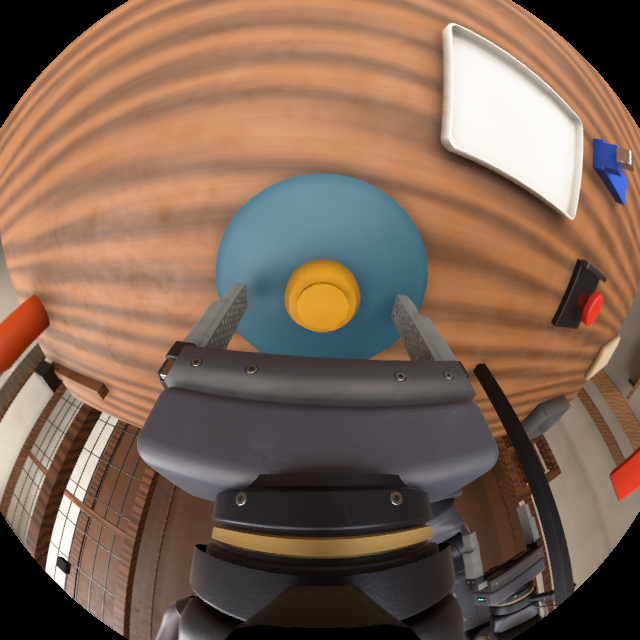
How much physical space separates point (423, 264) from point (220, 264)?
16.1 cm

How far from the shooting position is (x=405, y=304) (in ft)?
0.484

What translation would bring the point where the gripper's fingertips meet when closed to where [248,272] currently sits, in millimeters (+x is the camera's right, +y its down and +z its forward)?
(-56, -22, 1)

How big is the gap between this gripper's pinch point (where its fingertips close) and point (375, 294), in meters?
0.045

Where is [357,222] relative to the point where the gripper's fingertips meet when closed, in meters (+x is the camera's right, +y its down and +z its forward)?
(0.025, -0.053, -0.020)

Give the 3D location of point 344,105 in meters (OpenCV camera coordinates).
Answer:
(0.018, -0.155, 0.109)

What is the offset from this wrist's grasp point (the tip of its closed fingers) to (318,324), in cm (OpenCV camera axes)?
(-0.2, 1.8, 0.1)

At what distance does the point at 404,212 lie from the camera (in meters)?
0.142

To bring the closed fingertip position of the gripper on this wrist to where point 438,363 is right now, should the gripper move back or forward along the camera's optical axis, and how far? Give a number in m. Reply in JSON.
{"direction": "back", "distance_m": 0.084}

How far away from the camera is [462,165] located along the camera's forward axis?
0.419ft

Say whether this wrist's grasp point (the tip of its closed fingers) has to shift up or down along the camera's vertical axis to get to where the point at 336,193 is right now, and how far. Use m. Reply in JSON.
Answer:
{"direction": "up", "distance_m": 0.069}

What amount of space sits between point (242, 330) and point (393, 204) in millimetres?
162

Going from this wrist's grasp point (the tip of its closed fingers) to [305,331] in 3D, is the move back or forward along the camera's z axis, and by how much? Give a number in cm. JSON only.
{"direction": "forward", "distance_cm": 3.1}

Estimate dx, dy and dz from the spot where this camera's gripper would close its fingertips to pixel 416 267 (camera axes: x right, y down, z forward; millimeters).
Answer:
(74, -26, -2)

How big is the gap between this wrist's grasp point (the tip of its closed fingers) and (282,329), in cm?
5.1

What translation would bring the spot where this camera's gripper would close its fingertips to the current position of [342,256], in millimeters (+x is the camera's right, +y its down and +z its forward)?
(15, -31, -6)

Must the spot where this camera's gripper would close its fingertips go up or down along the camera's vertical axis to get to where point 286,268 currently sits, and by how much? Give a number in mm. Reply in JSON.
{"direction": "up", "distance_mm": 24}

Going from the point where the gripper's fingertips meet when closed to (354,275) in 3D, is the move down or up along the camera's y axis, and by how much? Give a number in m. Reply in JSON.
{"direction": "up", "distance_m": 0.019}

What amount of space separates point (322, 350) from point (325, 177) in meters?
0.146

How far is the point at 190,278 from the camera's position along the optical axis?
0.186 meters
